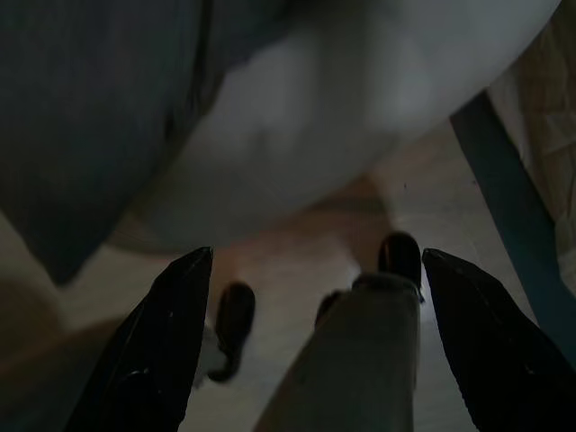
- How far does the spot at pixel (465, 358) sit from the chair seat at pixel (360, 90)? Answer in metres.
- About 0.114 m
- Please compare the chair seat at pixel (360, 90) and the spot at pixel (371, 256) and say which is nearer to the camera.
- The chair seat at pixel (360, 90)
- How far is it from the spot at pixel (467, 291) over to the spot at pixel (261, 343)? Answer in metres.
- About 0.623 m
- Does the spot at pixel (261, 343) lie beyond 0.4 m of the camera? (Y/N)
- Y
